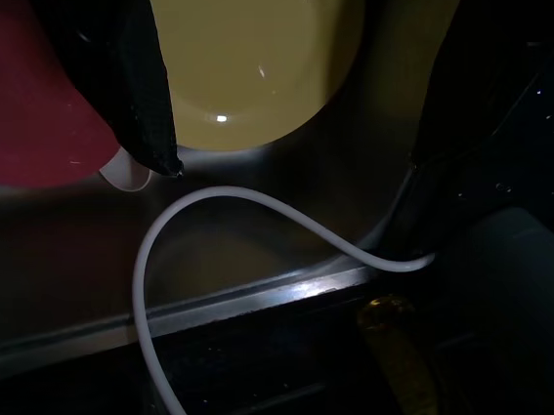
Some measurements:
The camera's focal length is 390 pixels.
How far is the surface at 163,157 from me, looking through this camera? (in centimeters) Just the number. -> 9.3
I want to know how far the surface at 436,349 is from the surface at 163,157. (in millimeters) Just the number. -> 436
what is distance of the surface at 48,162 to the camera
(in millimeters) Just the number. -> 393
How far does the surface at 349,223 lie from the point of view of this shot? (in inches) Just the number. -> 15.8
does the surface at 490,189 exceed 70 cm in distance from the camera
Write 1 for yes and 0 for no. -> 0
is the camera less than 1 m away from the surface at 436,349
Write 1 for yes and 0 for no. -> 1
